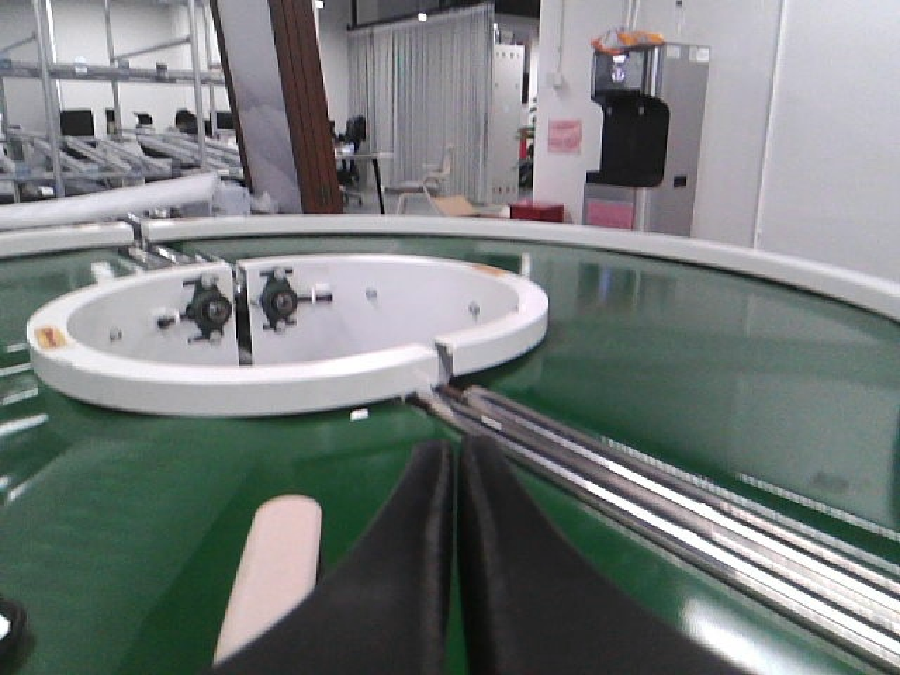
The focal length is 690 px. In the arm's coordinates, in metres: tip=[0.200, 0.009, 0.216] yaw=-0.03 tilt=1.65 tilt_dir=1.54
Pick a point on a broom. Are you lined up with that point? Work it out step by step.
Broom: pixel (274, 570)
Spot straight below the gripper: below the image
Error right in the image: about -0.077 m
Error up in the image: about 0.179 m
Image right, in the arm's axes = (cos(yaw), sin(yaw)) = (cos(-0.03), sin(-0.03)) = (1.000, -0.030)
Image up, in the arm's axes = (-sin(yaw), cos(yaw)) = (0.030, 1.000)
Move = error right * image right + error up * image up = -0.077 * (1.000, -0.030) + 0.179 * (0.030, 1.000) = (-0.072, 0.181) m
Goal = tip + move = (0.200, 0.009) + (-0.072, 0.181) = (0.128, 0.190) m
Length of the move = sqrt((-0.072)^2 + 0.181^2) = 0.195 m
Lined up (within 0.02 m)? 0.195 >= 0.02, so no
